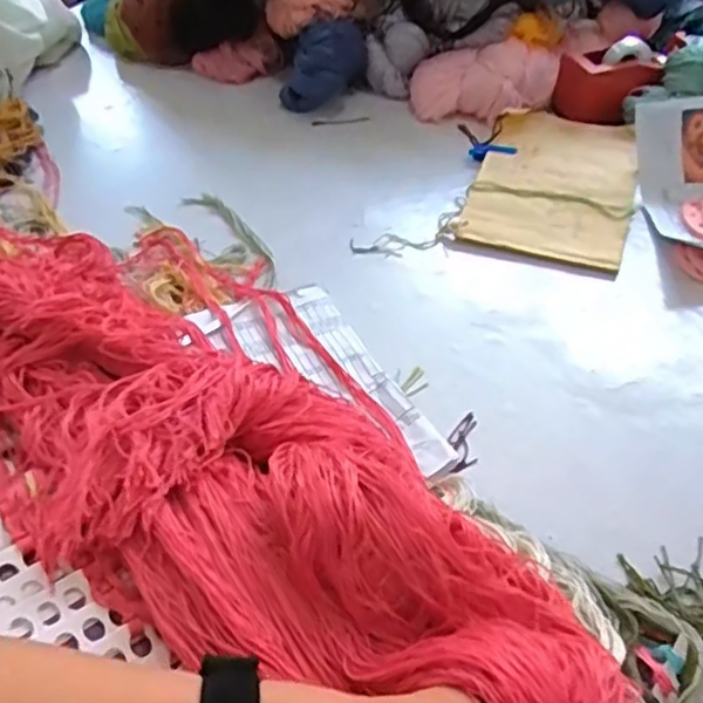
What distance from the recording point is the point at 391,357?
547 millimetres

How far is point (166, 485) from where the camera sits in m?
0.375

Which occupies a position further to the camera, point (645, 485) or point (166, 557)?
point (645, 485)

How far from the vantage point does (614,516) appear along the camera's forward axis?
45.7 cm

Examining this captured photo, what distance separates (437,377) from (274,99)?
17.52 inches

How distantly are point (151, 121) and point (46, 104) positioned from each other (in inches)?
6.61

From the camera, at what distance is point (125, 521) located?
362 mm

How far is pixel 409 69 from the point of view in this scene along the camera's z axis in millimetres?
808

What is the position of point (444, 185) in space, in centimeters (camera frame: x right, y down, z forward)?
(9.1, -16.2, 69.7)

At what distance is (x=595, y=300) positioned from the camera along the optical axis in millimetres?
590

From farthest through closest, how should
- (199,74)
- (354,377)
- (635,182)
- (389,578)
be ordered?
(199,74)
(635,182)
(354,377)
(389,578)

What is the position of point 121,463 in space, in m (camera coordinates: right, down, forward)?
(-0.121, 0.059, 0.375)

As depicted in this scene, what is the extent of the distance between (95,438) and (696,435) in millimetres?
396

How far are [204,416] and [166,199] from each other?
1.237 feet

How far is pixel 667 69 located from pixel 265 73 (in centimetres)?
45.2

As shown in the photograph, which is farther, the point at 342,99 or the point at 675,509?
the point at 342,99

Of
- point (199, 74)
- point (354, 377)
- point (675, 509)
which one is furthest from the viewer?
point (199, 74)

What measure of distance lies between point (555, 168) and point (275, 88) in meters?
0.343

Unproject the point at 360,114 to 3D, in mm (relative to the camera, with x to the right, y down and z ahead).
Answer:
(10, -268, 804)

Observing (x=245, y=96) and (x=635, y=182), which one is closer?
(x=635, y=182)

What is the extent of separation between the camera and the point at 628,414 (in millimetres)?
512

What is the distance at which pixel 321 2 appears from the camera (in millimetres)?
798

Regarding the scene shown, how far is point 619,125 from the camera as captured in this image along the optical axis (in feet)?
2.390
